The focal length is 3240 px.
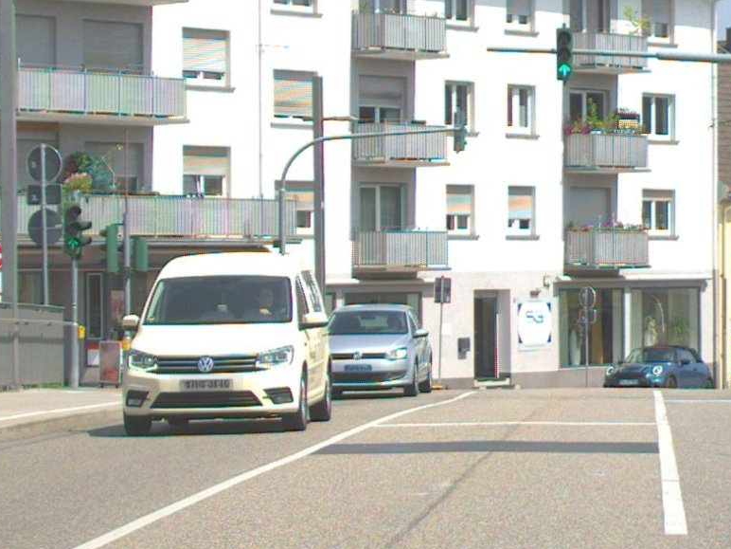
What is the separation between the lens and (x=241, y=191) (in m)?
79.2

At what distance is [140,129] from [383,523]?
58912 millimetres

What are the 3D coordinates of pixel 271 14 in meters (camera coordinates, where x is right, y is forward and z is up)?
(-2.31, 79.64, 6.32)

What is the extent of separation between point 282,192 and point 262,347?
4846 cm

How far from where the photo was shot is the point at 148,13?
76450 millimetres

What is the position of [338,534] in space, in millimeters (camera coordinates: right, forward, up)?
(-143, 17078, -1354)

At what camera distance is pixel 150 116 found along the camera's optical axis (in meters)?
76.2

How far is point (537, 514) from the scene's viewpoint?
18527 mm

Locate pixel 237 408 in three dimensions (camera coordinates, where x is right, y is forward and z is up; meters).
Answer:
(-1.24, 31.61, -1.29)

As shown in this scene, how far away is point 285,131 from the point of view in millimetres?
80027

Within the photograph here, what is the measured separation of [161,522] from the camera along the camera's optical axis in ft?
59.5

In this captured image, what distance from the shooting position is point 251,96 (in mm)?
79096

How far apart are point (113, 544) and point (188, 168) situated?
6083cm

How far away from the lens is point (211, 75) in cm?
7644

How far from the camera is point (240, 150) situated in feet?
259

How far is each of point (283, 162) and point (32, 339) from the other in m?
32.7
